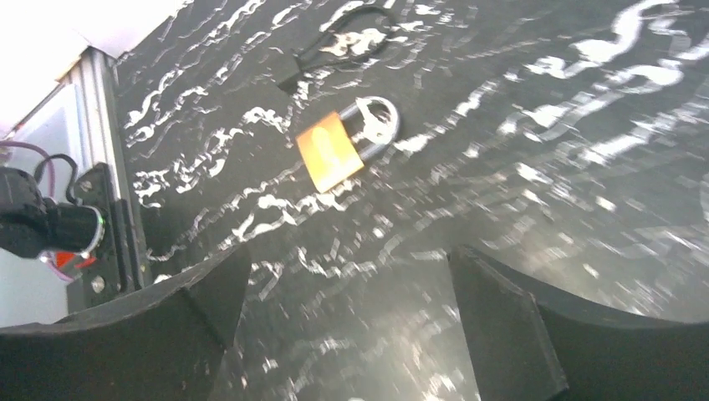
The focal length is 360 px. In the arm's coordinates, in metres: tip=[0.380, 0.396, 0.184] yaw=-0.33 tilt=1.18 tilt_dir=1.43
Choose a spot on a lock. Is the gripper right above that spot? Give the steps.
Lock: at (333, 159)
Spot straight below the gripper: (432, 276)
Gap right in the image ≈ -0.082 m
Gap up in the image ≈ 0.108 m
Image right, in the arm's axes = (cos(yaw), sin(yaw)) = (cos(-0.33), sin(-0.33)) = (0.946, -0.324)
Image up, in the arm's axes = (-sin(yaw), cos(yaw)) = (0.324, 0.946)
Move = gap right * image right + gap up * image up = -0.082 * (0.946, -0.324) + 0.108 * (0.324, 0.946) = (-0.043, 0.129) m
Target = tip + move = (0.380, 0.396) + (-0.043, 0.129) = (0.337, 0.525) m
Length of the move = sqrt((-0.043)^2 + 0.129^2) = 0.136 m
Lined up (within 0.02 m)? 0.136 >= 0.02, so no
